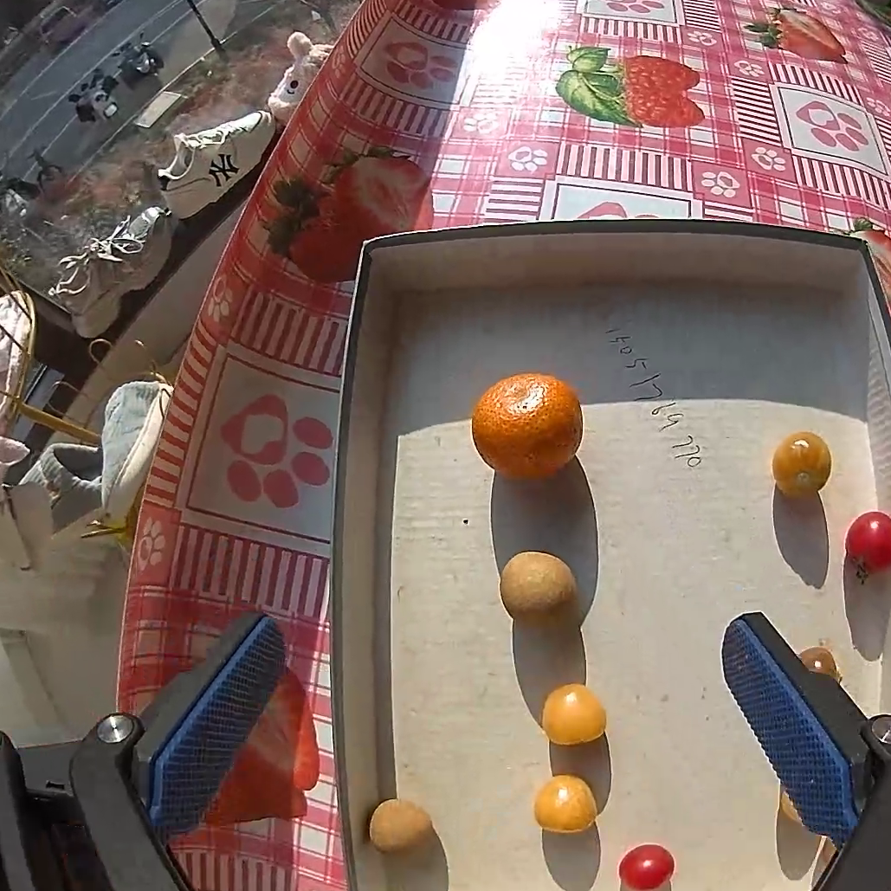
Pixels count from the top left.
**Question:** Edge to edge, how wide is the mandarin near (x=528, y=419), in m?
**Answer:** 0.036 m.

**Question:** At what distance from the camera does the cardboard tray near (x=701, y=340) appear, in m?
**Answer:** 0.200 m.

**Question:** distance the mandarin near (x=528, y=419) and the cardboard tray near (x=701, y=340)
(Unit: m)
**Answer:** 0.085 m.

